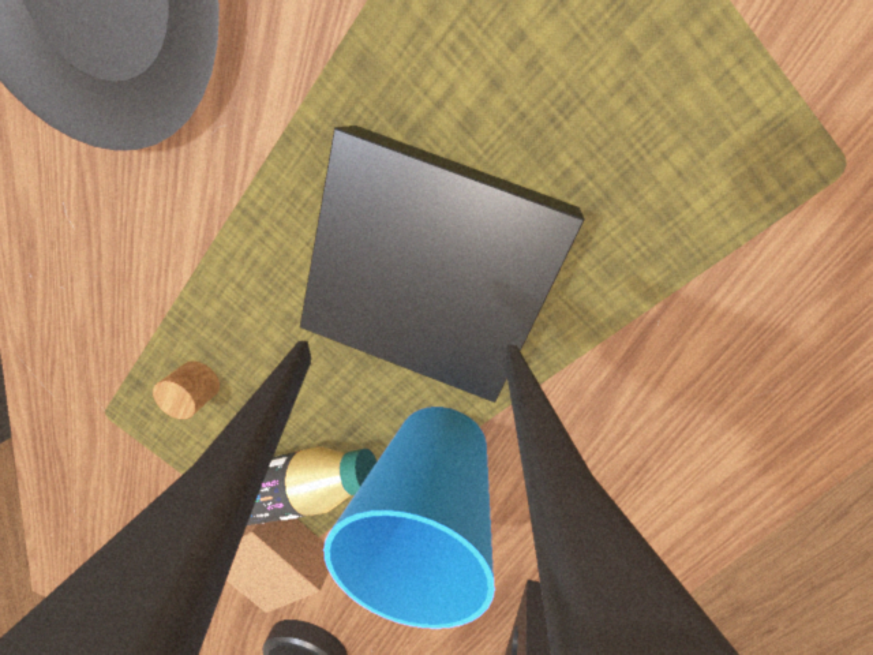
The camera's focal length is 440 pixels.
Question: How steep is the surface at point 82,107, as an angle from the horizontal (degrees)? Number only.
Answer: 13

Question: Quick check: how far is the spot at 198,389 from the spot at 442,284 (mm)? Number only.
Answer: 201

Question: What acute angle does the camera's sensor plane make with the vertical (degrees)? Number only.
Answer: 61

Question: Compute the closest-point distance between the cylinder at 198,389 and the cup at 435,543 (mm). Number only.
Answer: 137

